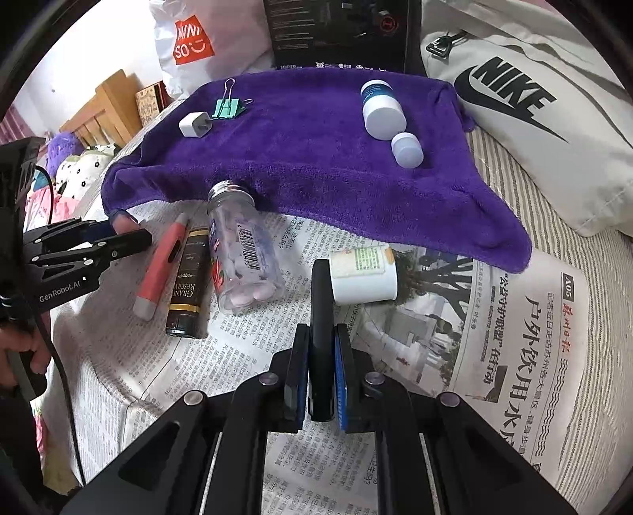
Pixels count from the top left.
What's the as-the-crow-flies distance from the purple towel at x=317, y=159 to the white jar at x=364, y=275? No need to be exact.
It's about 116 millimetres.
Which is nearest the camera out of the purple towel at x=317, y=159 and the white jar at x=364, y=275?
That would be the white jar.
Estimate the distance between the camera and the slim black bar at x=319, y=301. No need to be exact.
116 millimetres or so.
How far back from the lens is the surface at x=483, y=365? No need to be exact.
The surface at x=483, y=365 sits about 108 millimetres away.
